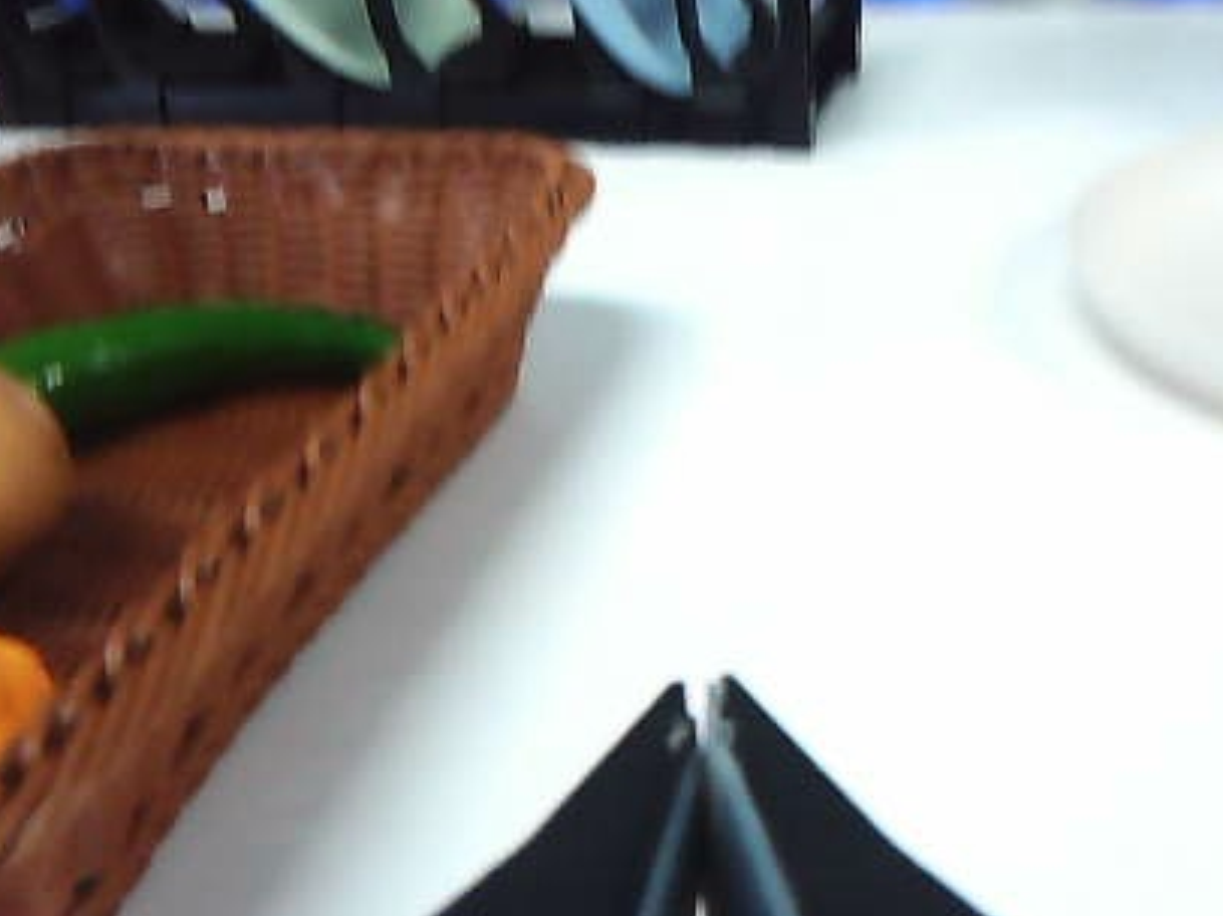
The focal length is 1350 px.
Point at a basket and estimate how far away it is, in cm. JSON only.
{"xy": [221, 525], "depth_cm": 25.0}
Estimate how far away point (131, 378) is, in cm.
36.6
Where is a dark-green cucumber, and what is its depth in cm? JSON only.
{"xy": [134, 366], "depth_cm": 36.7}
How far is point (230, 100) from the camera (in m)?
0.644
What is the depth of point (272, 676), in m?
0.305
